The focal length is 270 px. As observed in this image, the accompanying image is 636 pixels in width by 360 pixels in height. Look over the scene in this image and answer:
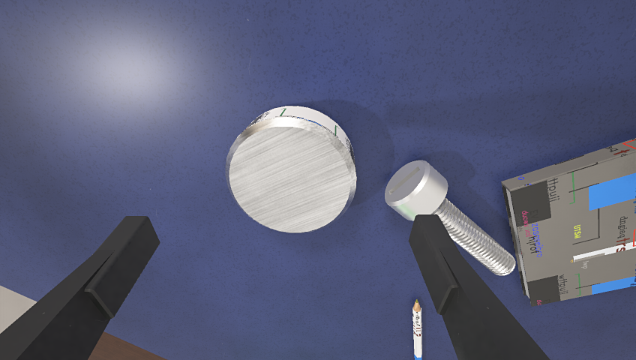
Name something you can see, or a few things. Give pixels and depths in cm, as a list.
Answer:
- pencil (417, 331): 27.5 cm
- bolt (426, 196): 16.4 cm
- can (292, 170): 16.5 cm

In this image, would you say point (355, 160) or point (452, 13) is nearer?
point (452, 13)

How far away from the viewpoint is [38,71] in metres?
0.18

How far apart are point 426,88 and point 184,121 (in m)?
0.17

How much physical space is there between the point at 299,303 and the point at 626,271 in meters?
0.28

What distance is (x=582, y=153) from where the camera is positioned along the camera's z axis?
0.18 metres

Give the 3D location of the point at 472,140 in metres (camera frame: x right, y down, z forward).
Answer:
(0.106, -0.027, 0.183)

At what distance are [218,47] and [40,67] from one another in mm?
126

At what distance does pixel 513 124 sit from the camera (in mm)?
176

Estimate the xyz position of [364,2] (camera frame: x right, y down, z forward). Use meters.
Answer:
(0.026, -0.099, 0.150)

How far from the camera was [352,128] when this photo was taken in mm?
185

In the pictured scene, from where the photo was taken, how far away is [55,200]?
0.775ft

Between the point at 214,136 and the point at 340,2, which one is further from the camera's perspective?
the point at 214,136

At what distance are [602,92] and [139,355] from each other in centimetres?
241.6

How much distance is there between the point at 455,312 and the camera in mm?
70

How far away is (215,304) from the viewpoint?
29.1cm

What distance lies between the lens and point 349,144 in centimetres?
17.5

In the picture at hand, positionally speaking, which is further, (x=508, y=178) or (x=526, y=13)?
(x=508, y=178)
